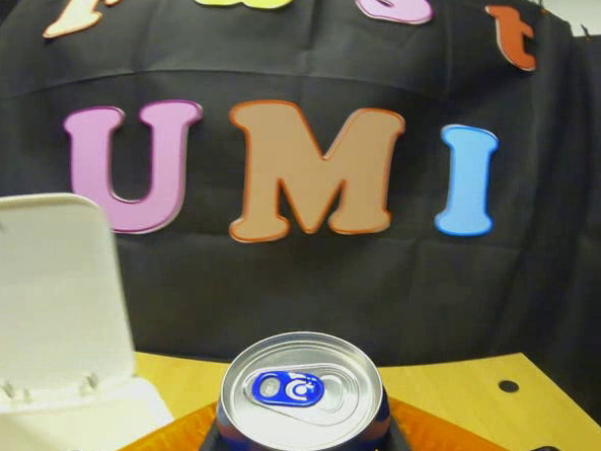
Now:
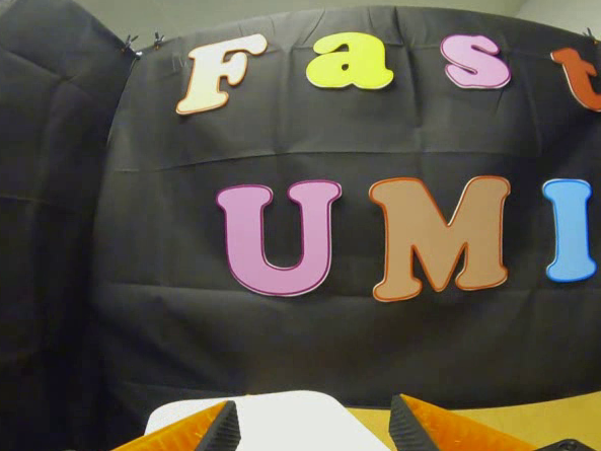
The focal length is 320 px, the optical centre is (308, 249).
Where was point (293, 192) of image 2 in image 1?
[146, 113]
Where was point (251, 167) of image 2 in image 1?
[106, 88]
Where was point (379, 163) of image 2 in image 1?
[251, 85]
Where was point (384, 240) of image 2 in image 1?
[245, 170]
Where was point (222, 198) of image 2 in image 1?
[69, 122]
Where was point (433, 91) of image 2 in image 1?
[335, 17]
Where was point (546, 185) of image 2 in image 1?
[447, 130]
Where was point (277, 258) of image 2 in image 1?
[124, 190]
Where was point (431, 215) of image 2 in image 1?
[304, 145]
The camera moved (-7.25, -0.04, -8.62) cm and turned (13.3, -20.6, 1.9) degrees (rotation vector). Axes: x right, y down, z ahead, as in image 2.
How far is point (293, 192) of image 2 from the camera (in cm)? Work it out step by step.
In image 1: (146, 113)
Lens distortion: too large to triangulate
Depth by eye ≈ 71.6 cm
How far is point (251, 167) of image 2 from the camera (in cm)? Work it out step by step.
In image 1: (106, 88)
Lens distortion: too large to triangulate
Depth by eye ≈ 75.1 cm
